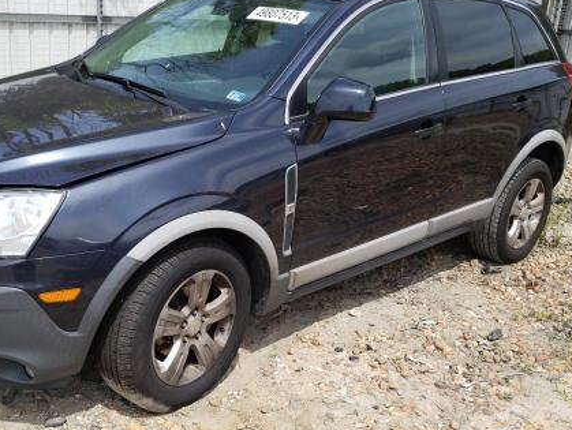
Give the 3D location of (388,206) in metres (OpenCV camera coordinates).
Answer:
(0.55, -0.04, 4.02)

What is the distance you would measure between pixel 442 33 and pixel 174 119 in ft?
6.32

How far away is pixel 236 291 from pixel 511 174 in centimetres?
244

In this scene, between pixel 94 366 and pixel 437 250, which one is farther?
pixel 437 250

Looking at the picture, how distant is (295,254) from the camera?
3545mm

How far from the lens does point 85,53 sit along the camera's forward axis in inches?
171

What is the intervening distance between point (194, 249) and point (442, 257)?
2839mm

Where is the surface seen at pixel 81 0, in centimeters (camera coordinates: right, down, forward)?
(-290, -303, 1029)

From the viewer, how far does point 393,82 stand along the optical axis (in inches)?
157

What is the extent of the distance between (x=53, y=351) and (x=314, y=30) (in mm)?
1934

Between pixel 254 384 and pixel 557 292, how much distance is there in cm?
243

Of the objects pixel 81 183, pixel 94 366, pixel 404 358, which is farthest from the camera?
pixel 404 358

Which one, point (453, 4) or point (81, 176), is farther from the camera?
point (453, 4)

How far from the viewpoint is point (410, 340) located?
416cm

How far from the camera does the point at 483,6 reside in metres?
4.73

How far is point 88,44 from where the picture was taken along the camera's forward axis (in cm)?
1056

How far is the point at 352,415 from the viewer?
3398 millimetres

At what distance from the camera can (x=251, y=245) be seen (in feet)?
10.9

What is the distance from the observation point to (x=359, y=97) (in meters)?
3.30

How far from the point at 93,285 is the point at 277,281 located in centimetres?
103

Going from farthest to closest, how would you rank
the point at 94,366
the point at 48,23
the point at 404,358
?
1. the point at 48,23
2. the point at 404,358
3. the point at 94,366

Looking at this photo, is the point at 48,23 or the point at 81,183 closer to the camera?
the point at 81,183

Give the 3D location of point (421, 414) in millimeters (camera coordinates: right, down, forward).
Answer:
(628, 931, 3475)
